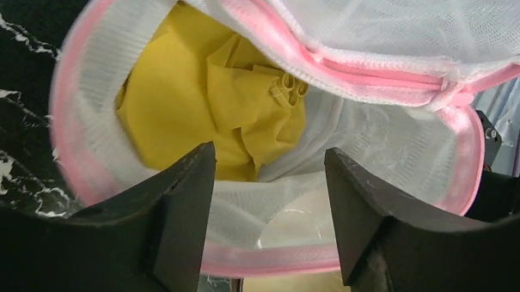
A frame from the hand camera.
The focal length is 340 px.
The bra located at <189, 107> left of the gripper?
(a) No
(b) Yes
(b) Yes
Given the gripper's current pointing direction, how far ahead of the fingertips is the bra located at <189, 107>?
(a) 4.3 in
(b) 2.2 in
(b) 2.2 in
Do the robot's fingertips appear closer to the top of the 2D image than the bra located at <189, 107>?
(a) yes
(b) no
(b) no
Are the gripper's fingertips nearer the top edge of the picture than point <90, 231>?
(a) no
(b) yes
(b) yes
